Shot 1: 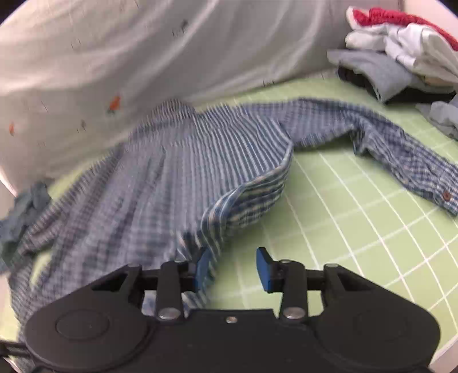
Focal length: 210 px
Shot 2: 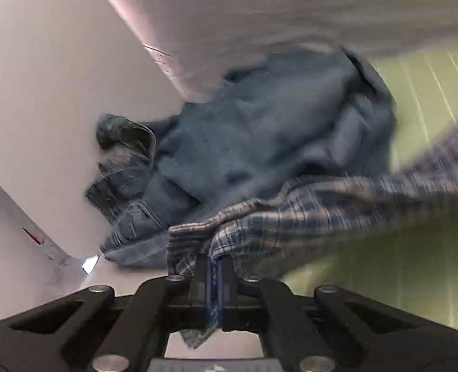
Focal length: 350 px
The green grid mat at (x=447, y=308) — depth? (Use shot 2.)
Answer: 7.8 in.
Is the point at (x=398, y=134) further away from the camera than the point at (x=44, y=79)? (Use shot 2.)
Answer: No.
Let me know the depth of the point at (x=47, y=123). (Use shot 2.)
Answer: 18.2 in.
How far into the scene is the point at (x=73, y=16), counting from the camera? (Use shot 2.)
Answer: 20.9 in.
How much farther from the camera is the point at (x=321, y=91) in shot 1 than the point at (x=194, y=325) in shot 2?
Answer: 12.9 in.
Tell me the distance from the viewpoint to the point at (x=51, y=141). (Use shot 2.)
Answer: 18.0 in.
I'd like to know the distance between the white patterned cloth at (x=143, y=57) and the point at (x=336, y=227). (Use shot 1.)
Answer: 21.4 in.
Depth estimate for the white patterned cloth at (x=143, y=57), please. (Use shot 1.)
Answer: 16.2 in.
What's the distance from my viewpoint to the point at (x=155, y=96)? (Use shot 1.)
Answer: 19.5 in.
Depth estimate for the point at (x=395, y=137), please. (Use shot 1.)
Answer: 8.9 in.
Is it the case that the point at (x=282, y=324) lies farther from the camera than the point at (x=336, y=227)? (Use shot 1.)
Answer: No.
